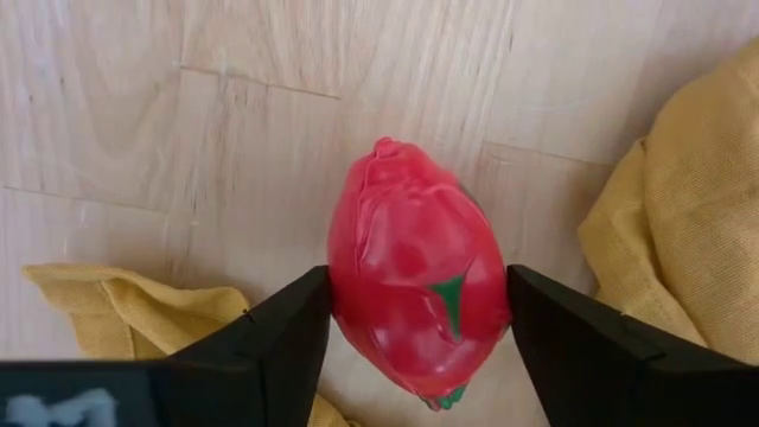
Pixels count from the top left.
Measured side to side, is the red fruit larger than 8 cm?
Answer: No
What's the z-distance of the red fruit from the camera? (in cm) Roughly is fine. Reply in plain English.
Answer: The red fruit sits about 8 cm away.
